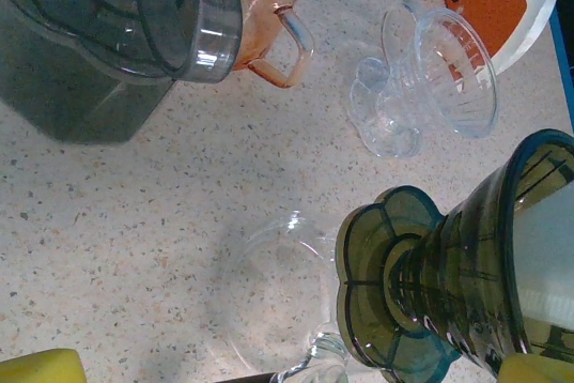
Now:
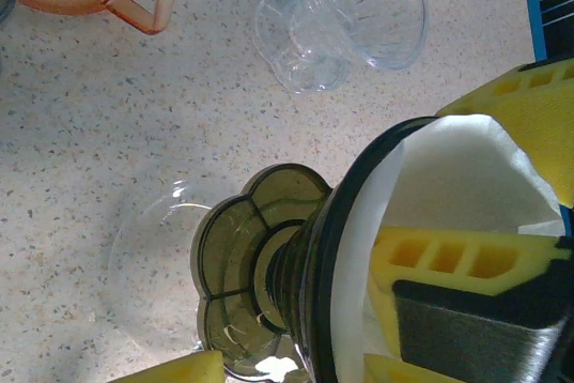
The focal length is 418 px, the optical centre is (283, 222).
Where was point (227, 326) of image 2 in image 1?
[359, 311]
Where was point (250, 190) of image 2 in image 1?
[384, 200]
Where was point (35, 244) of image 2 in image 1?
[162, 248]
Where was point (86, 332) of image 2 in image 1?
[190, 336]
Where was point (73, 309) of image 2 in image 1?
[183, 313]
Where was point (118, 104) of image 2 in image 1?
[239, 143]
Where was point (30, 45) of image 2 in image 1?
[183, 89]
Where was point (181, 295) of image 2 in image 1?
[271, 320]
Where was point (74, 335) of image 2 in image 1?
[180, 337]
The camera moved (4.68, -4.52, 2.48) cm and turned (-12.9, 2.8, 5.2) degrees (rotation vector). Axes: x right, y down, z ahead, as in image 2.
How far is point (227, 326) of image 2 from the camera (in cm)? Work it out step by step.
Same point in image 1: (359, 311)
Lens distortion: small
Without the rotation = (359, 311) rotated by (12.9, -2.8, -5.2) degrees = (340, 209)
Shift in y = 209 - 326 = -117 px
Pixels from centre = 209 - 222 = -13 px
Depth = (focal length * move down - pixels from centre * move ahead) / shift = (418 * (-4.52) - (-13) * 2.48) / (-117) = (-1889.36 - (-32.24)) / (-117) = -1857.12 / (-117) = 15.9 cm
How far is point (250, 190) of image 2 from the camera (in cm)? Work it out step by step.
Same point in image 1: (384, 200)
Lens distortion: small
Without the rotation = (384, 200) rotated by (12.9, -2.8, -5.2) degrees = (359, 95)
Shift in x = 359 - 250 = 109 px
Pixels from centre = 359 - 283 = 76 px
Depth = (focal length * move right - pixels from centre * move ahead) / shift = (418 * 4.68 - 76 * 2.48) / 109 = (1956.24 - 188.48) / 109 = 1767.76 / 109 = 16.2 cm
